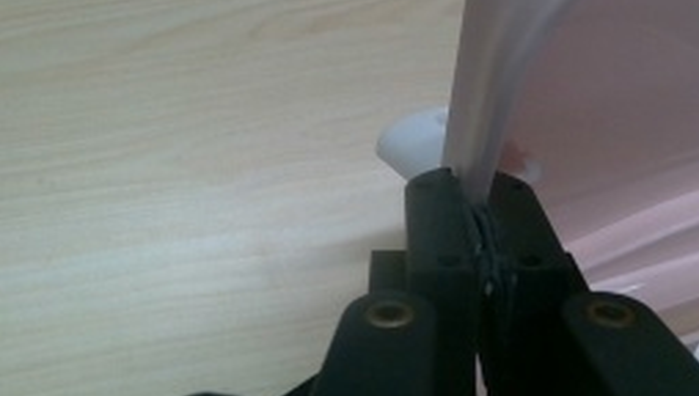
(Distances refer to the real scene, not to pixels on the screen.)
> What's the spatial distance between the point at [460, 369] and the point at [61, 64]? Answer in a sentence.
The actual distance between the point at [460, 369] and the point at [61, 64] is close to 31.2 cm.
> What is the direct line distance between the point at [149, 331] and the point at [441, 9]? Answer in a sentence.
Going straight from the point at [149, 331] to the point at [441, 9] covers 23.8 cm.
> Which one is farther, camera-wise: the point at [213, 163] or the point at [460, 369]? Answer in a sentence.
Of the point at [213, 163] and the point at [460, 369], the camera is farther from the point at [213, 163].
